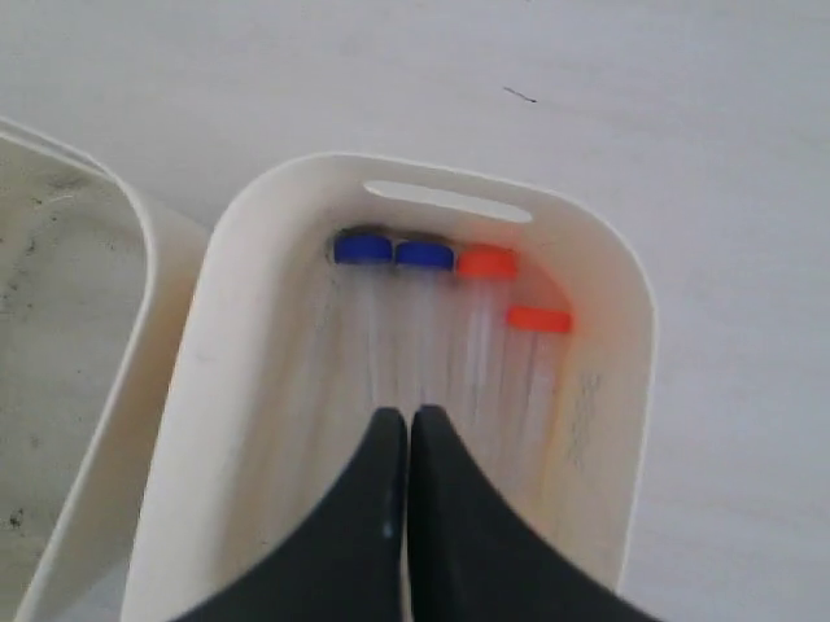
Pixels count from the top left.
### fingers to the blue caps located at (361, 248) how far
25.5 centimetres

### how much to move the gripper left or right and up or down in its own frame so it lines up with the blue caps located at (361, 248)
left 2.7 centimetres; down 3.6 centimetres

